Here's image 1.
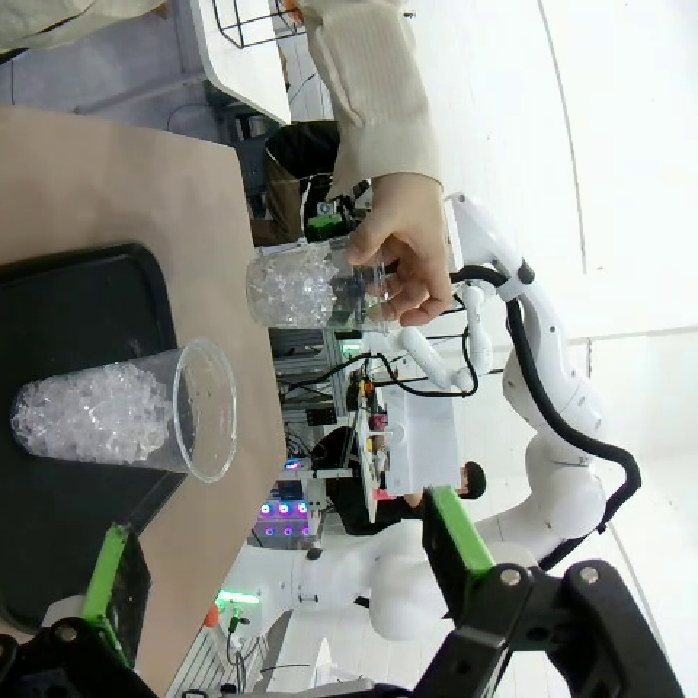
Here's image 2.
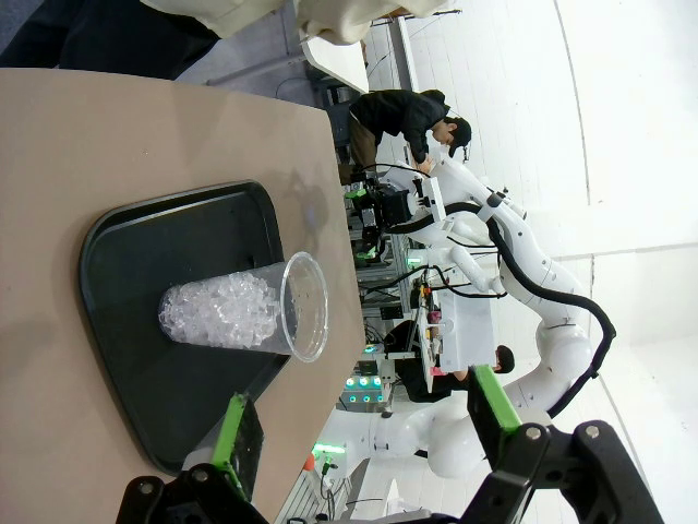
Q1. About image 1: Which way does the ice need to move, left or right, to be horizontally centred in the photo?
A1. Right.

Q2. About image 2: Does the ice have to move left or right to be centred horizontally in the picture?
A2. Right.

